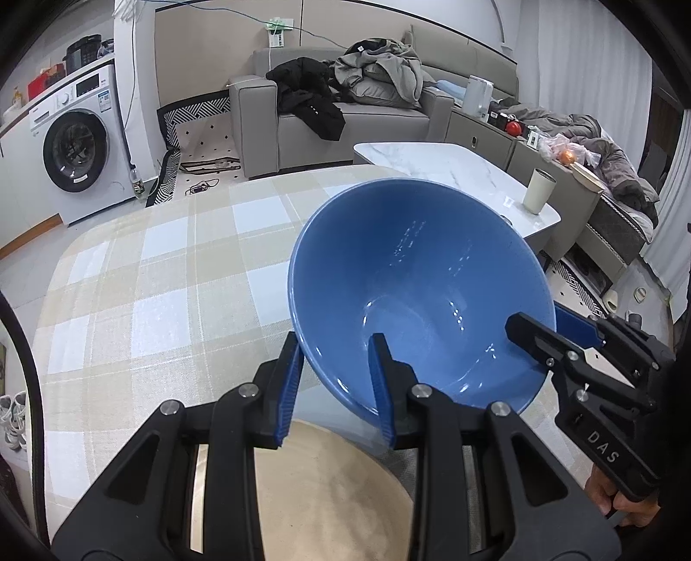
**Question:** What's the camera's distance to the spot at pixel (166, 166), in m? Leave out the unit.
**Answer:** 1.844

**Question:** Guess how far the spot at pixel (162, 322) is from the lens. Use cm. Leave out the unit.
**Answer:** 28.6

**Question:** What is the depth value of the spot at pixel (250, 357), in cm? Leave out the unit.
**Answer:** 27.1

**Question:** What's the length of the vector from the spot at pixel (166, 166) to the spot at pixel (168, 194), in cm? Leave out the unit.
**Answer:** 52.7

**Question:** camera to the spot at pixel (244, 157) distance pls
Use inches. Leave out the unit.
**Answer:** 62.1

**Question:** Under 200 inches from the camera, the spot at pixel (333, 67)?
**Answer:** Yes.

